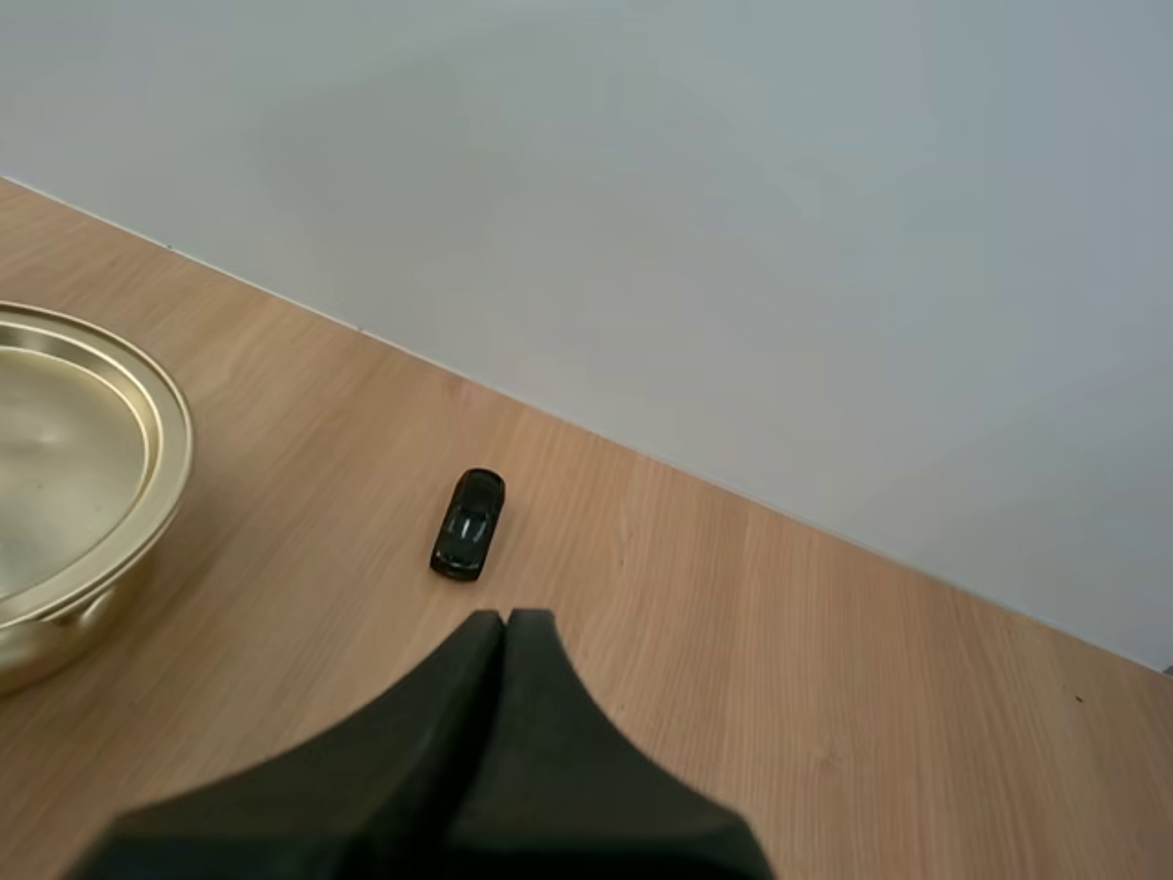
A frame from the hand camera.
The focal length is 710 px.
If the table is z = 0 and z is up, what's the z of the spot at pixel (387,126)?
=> 14.3cm
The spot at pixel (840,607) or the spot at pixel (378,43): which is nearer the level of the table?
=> the spot at pixel (840,607)
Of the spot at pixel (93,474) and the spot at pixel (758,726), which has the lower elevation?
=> the spot at pixel (758,726)
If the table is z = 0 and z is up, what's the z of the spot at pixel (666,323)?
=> 10.0cm
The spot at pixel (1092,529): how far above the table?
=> 8.7cm
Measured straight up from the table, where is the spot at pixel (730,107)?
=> 22.1cm
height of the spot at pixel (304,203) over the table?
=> 7.6cm
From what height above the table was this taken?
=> 31.6cm
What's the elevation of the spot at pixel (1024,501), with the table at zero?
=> 8.5cm
